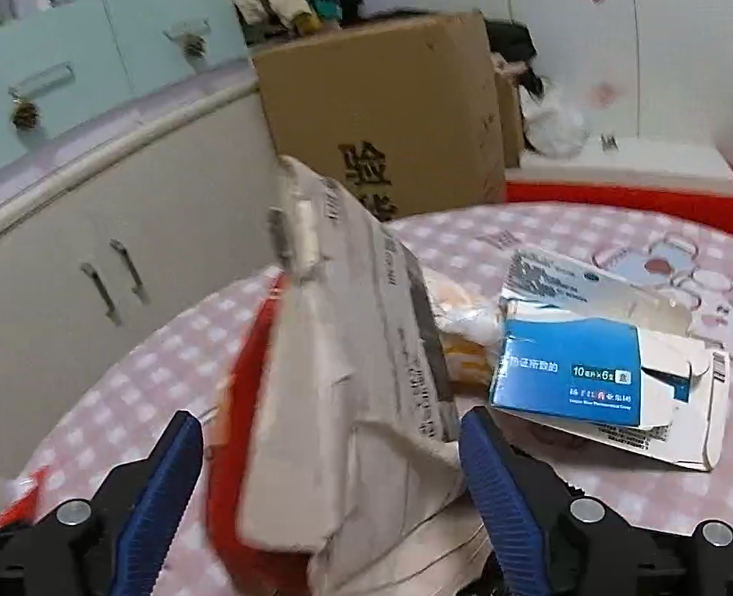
<question>What's the camera depth reading for the spot at column 48, row 454?</question>
<answer>Roughly 24.0cm</answer>
<question>What's the depth to the spot at column 674, row 260?</question>
<answer>Roughly 28.1cm</answer>
<question>Could you estimate how far the spot at column 128, row 342 is from the camera?</question>
<answer>Roughly 77.0cm</answer>
<question>Is the distance from the camera to the spot at column 230, row 63 smaller than the distance from the camera to the spot at column 428, row 509? True or false?</question>
<answer>False</answer>
